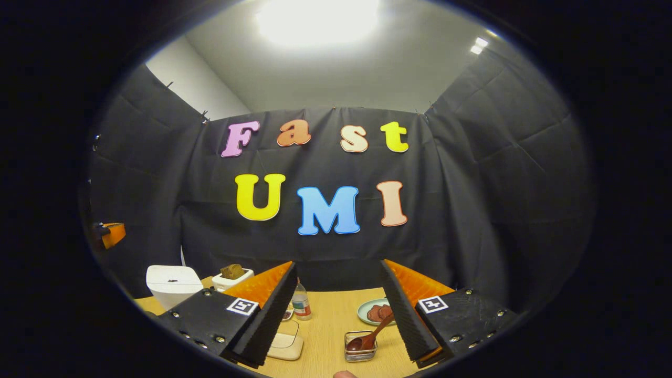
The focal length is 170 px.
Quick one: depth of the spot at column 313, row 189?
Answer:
Looks like 104.6 cm.
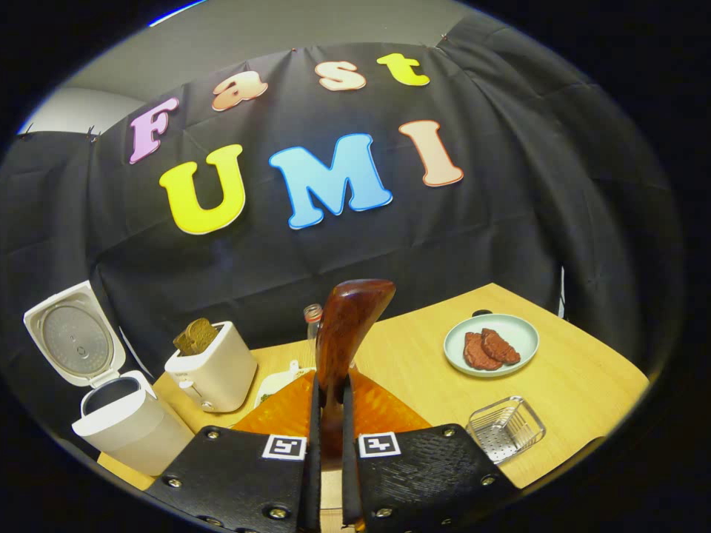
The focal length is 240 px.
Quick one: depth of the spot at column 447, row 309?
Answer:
Looks like 65.1 cm.
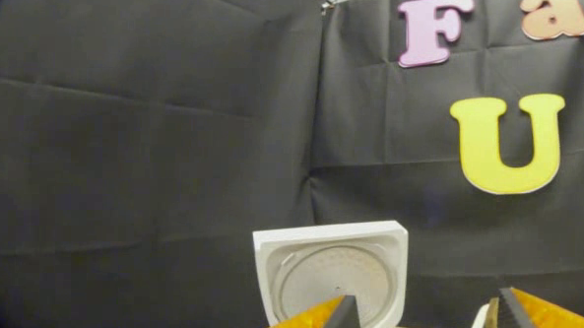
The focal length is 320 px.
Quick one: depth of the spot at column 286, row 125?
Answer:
Looks like 117.4 cm.
